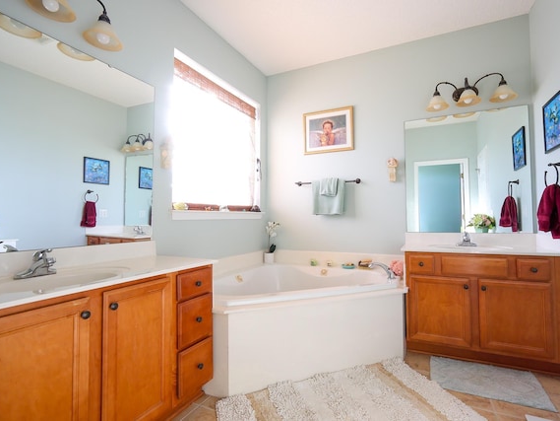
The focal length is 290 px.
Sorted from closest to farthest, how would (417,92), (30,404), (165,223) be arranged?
(30,404) → (165,223) → (417,92)

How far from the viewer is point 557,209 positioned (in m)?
1.79

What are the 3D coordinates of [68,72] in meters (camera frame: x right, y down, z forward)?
(-1.11, -0.73, 1.58)

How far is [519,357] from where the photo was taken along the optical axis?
6.42 ft

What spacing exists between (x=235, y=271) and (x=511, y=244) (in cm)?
238

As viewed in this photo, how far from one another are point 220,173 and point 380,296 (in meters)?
1.76

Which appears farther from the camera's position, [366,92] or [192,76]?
[366,92]

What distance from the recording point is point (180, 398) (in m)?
1.57

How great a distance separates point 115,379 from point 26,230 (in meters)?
0.81

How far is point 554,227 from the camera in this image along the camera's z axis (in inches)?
71.7

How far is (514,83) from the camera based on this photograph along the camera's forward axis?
2.36m

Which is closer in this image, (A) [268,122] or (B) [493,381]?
(B) [493,381]

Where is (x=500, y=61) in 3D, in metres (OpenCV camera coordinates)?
(1.89, -1.27, 2.40)

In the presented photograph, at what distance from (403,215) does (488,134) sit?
0.99m

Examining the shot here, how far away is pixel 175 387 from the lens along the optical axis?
155cm

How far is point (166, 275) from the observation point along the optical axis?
1520 mm

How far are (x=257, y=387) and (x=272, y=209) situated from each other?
73.9 inches

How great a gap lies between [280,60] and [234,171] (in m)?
1.28

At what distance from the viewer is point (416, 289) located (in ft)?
7.35

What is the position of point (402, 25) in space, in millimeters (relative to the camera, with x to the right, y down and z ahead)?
(1063, -1606, 2468)

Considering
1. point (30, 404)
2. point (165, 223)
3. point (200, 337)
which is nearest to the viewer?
point (30, 404)

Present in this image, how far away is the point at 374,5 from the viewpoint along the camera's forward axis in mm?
2224

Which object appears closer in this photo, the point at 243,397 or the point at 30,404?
the point at 30,404
